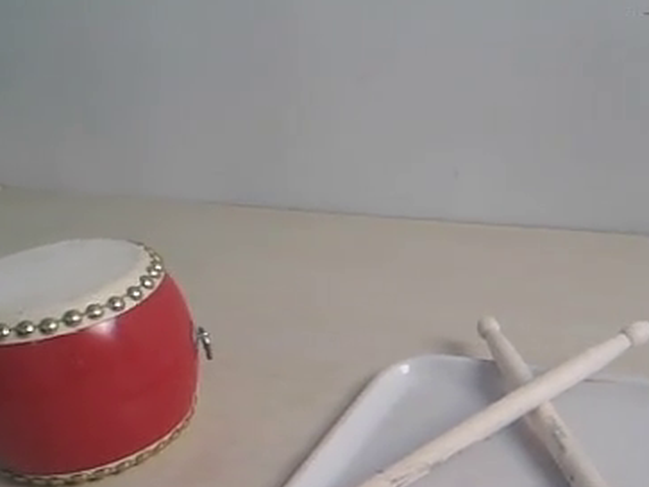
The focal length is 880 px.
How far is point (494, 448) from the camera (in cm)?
47.2
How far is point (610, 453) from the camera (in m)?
0.457
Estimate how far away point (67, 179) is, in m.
0.981
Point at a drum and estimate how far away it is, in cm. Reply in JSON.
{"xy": [72, 342], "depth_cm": 44.2}
